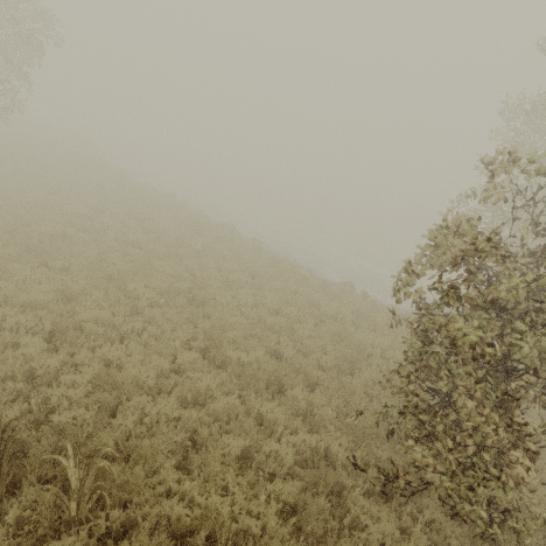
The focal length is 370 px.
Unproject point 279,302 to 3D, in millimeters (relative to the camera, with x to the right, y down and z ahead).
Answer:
(230, 1018, 12848)

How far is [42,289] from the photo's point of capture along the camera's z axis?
9618 millimetres

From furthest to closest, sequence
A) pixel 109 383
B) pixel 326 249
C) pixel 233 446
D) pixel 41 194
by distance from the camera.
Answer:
1. pixel 326 249
2. pixel 41 194
3. pixel 109 383
4. pixel 233 446

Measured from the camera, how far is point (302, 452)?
699 cm

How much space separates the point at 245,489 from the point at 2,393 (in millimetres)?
4419

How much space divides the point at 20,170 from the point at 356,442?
21362 mm

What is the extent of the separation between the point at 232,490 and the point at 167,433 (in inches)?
64.1

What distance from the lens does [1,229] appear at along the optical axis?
12.3 m

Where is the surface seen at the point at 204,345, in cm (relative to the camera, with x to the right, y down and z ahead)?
(-170, 182, 935)

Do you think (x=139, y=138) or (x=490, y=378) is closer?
(x=490, y=378)

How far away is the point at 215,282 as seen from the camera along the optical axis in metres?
12.7

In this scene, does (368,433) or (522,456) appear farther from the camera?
(368,433)

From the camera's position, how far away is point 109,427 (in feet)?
21.1

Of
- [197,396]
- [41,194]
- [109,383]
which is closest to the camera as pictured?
[109,383]

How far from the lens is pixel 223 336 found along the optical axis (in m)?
9.30

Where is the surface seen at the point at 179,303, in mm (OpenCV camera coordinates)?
(-2726, 895, 10884)

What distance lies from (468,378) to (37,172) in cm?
2374

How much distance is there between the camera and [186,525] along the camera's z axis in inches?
205

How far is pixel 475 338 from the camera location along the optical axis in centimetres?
413

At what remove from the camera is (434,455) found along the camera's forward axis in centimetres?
531

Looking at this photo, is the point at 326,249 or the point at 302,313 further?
the point at 326,249

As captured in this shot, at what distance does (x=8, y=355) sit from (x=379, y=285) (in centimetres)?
1623
